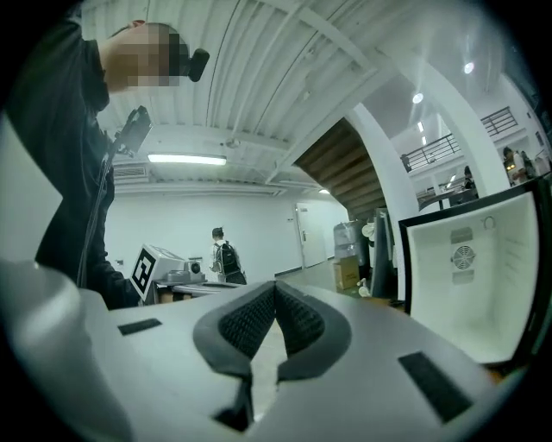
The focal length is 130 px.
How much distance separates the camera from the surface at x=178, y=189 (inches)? It's about 97.3 inches away.
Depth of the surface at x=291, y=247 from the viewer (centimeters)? It's 384.7 centimeters away.
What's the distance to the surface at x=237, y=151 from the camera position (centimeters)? About 227.5 centimeters from the camera.
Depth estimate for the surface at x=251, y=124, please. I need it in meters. About 1.741 meters from the camera.
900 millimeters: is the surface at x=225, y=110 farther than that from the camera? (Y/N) Y.
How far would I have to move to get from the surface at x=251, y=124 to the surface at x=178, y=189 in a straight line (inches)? That's roughly 81.6 inches.
